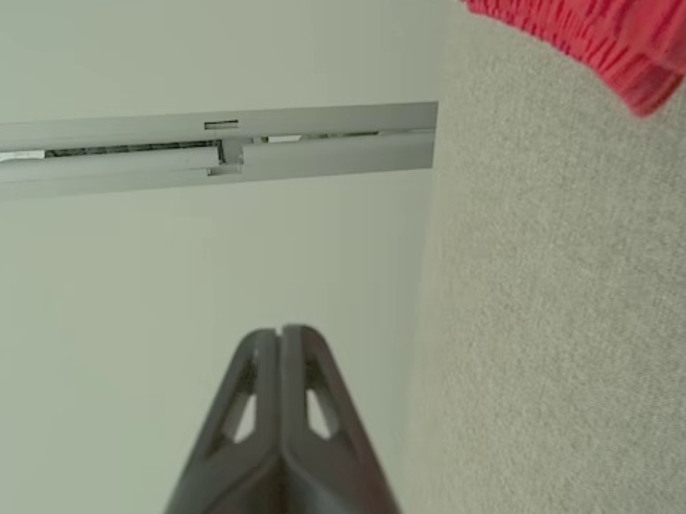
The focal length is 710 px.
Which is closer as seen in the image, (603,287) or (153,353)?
(603,287)

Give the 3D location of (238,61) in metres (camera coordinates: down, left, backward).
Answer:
(-0.190, 0.103, -0.697)

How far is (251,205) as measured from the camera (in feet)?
2.50

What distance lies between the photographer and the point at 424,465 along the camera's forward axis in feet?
1.51

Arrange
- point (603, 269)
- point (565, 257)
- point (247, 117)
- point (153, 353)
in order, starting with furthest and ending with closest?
point (153, 353) > point (247, 117) > point (565, 257) > point (603, 269)

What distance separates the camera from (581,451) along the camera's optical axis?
0.860 ft

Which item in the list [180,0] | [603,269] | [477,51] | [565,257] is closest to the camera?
[603,269]

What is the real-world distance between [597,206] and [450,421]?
0.19 metres

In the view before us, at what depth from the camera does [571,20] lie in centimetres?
16.6

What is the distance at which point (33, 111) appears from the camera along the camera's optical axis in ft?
2.24

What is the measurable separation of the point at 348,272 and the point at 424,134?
0.574ft

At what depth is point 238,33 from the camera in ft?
2.25

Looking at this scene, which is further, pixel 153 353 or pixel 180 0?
pixel 153 353

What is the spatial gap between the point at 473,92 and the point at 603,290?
0.480 feet

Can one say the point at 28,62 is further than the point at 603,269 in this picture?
Yes

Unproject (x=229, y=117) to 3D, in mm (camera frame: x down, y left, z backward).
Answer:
(-141, 115, -722)

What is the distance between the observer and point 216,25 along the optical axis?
677 millimetres

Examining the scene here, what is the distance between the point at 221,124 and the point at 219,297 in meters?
0.20

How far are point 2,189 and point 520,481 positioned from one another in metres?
0.60

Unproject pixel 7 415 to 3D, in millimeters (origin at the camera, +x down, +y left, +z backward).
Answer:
(199, 417, -837)

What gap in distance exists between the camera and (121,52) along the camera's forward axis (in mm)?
672

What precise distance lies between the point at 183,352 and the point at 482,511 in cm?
54.8

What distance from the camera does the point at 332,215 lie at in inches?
30.87
